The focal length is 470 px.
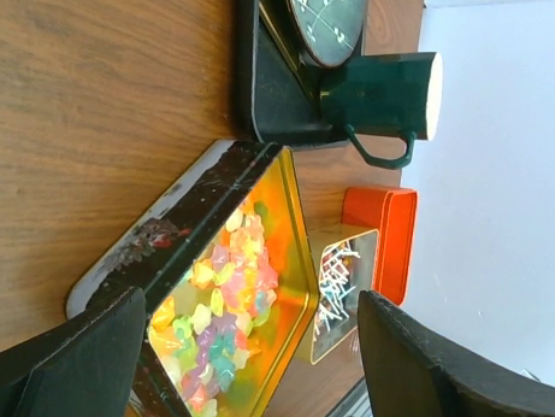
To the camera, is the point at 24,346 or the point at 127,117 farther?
the point at 127,117

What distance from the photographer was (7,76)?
0.199m

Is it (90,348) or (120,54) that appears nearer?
(90,348)

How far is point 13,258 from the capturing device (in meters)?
0.211

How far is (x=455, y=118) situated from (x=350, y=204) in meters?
0.419

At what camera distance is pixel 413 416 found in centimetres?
9.0

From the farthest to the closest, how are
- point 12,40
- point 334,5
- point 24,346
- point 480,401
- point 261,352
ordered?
1. point 334,5
2. point 261,352
3. point 12,40
4. point 24,346
5. point 480,401

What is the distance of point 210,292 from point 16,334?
143 millimetres

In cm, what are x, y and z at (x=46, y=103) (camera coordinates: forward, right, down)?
(21.6, -10.7, -4.9)

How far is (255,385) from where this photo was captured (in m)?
0.364

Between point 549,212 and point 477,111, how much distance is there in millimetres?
226

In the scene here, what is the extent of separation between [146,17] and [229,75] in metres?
0.089

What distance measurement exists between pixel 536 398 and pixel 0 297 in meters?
0.215

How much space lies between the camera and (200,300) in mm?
328

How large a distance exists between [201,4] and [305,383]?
445mm

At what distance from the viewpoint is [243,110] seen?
13.33 inches

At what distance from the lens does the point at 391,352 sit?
4.20 inches

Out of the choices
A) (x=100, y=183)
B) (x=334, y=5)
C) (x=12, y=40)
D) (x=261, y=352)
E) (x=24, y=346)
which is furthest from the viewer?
(x=334, y=5)

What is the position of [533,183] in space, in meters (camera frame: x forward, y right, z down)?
(0.840, 0.461, -0.044)

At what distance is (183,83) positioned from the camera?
0.986ft

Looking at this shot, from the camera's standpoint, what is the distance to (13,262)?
21.1 centimetres

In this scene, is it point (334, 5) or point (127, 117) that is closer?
point (127, 117)

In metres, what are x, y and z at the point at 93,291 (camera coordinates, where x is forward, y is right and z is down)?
(0.235, -0.093, 0.042)
